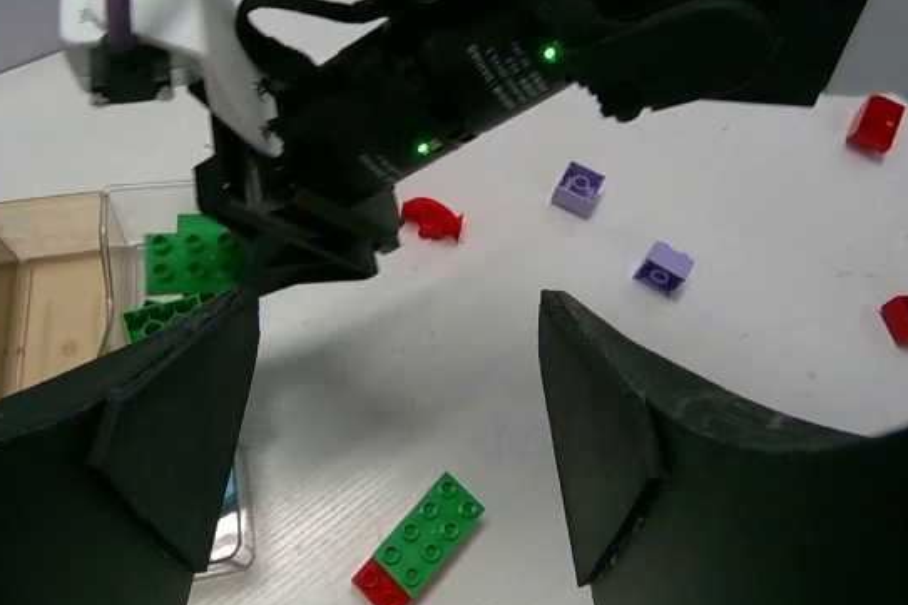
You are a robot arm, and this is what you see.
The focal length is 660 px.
Determine the physical width of the green brick at column 443, row 517. A rough figure will do. Answer: 3 cm
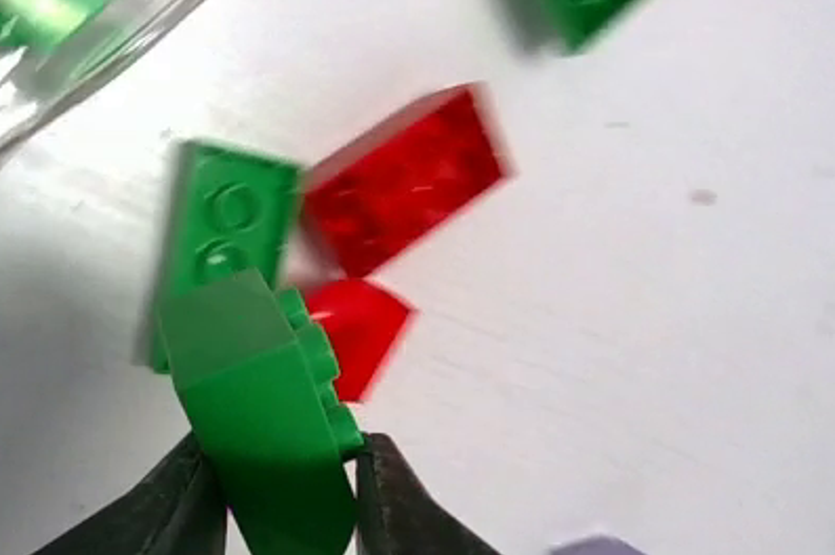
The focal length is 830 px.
Determine the physical width of the red lego at column 406, row 175. A rough figure will do. Answer: 3 cm
